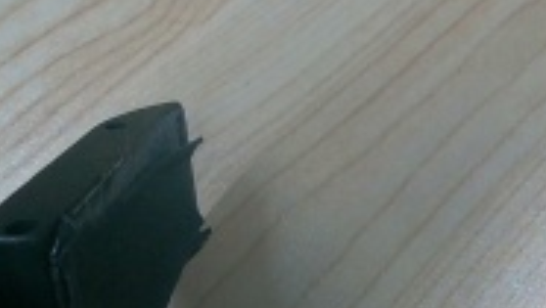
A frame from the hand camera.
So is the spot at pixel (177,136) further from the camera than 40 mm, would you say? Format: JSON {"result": true}
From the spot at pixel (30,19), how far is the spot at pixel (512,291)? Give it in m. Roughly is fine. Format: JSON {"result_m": 0.10}
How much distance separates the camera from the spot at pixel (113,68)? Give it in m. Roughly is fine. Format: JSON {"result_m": 0.12}
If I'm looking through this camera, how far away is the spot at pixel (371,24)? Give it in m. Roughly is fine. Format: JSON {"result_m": 0.12}
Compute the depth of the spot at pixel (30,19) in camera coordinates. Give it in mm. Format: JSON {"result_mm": 130}
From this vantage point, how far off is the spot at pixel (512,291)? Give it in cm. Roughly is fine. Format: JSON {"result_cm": 9}
